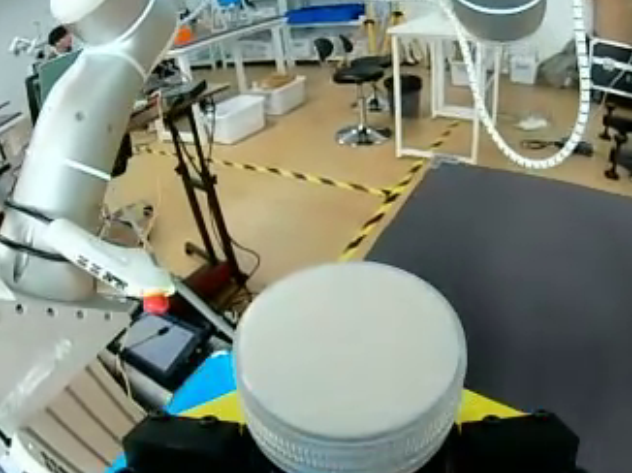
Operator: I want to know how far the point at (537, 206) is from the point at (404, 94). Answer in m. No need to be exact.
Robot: 2.3 m
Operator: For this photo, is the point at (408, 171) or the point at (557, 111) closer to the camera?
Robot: The point at (408, 171)
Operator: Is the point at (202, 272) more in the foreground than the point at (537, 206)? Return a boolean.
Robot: False
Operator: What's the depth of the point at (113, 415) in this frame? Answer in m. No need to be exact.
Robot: 0.5 m
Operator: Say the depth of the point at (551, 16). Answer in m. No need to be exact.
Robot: 3.0 m
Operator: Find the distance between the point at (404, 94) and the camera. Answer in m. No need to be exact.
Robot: 2.5 m
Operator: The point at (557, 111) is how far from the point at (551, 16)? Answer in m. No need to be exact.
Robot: 1.3 m
